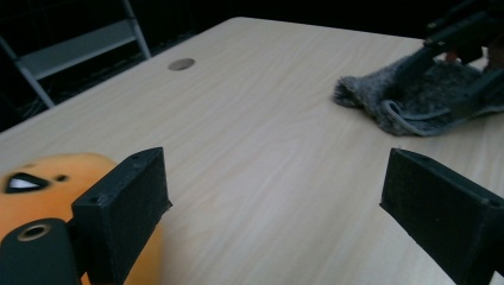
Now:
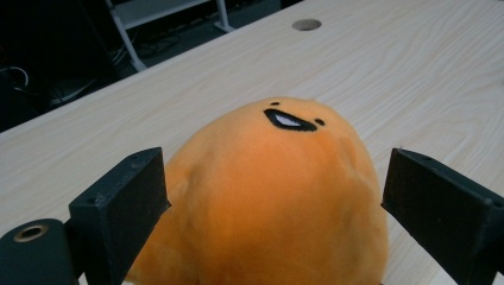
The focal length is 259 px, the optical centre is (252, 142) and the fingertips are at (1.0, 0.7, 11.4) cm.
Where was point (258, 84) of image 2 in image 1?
[122, 129]
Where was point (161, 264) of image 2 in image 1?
out of view
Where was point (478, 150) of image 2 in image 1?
[297, 163]
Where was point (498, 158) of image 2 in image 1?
[310, 168]
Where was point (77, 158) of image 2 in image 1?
out of view
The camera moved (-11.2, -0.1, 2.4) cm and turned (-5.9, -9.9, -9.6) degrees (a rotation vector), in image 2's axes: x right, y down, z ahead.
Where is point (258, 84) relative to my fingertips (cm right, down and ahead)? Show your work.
Match in image 1: (122, 129)
Lens distortion: small
With the camera's turn undone = (122, 129) rotated by (5.9, 9.9, 9.6) degrees = (178, 87)
Parallax in x = 178 - 258 = -80 px
Pixels from centre = 178 - 252 = -74 px
Depth = (focal length * move right - pixels from centre * move ahead) / parallax = (259 * (-11.2) - (-74) * 2.4) / (-80) = (-2900.8 - (-177.6)) / (-80) = -2723.2 / (-80) = 34.0 cm
Right of the camera = (x - centre x) * depth / focal length = (258 - 252) * 34.0 / 259 = 0.8 cm
Down from the camera = (y - centre y) * depth / focal length = (84 - 142) * 34.0 / 259 = -7.6 cm
Offset = (right, down, depth) - fingertips = (0.8, -7.6, 34.0) - (1.0, 0.7, 11.4) = (-0.2, -8.3, 22.6) cm
Between the fingers? no
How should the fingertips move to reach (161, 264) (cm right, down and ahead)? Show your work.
Match in image 1: out of view, so can't triangulate
Depth by eye ~ 10.6 cm
Right of the camera = (x - centre x) * depth / focal length = (161 - 252) * 10.6 / 259 = -3.7 cm
Down from the camera = (y - centre y) * depth / focal length = (264 - 142) * 10.6 / 259 = 5.0 cm
Offset = (right, down, depth) - fingertips = (-3.7, 5.0, 10.6) - (1.0, 0.7, 11.4) = (-4.7, 4.3, -0.8) cm
Between the fingers? no
